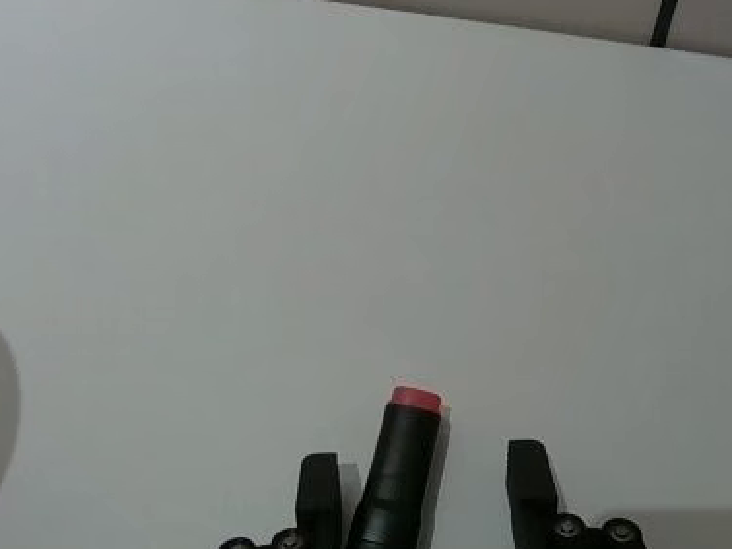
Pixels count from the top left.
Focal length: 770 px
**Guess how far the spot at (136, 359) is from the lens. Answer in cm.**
20.3

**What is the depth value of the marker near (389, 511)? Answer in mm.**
166

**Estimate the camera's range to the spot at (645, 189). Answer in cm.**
20.8

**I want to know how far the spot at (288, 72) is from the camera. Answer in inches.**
9.4

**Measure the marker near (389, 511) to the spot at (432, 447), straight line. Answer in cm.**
2.0

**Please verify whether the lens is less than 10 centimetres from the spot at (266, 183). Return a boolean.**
false

